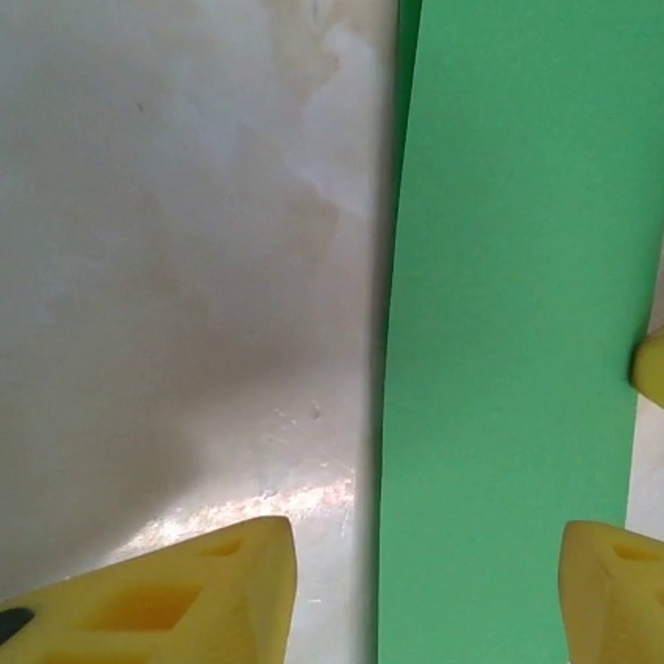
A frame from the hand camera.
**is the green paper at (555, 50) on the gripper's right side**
yes

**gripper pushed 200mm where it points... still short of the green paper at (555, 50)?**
no

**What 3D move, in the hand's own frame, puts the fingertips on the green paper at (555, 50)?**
right: 29mm, then up: 67mm, then forward: 84mm

